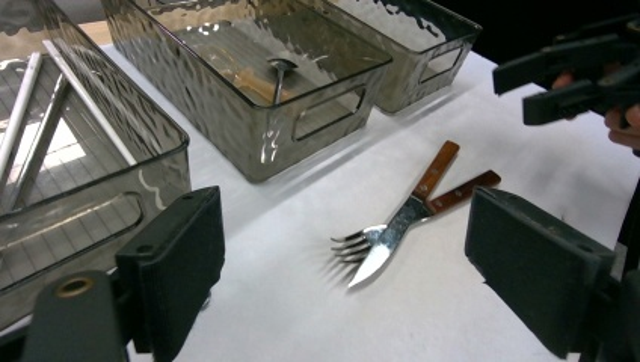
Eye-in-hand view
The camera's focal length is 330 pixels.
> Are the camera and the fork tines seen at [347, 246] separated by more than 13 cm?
yes
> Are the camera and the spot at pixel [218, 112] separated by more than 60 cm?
no
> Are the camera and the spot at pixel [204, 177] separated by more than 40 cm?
no
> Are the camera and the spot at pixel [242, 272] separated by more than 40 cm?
no
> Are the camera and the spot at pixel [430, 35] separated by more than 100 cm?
no
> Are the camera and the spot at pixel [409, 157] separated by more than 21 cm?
yes
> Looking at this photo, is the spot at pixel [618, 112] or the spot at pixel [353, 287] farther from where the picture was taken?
the spot at pixel [618, 112]
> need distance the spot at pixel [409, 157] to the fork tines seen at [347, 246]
12.9 cm
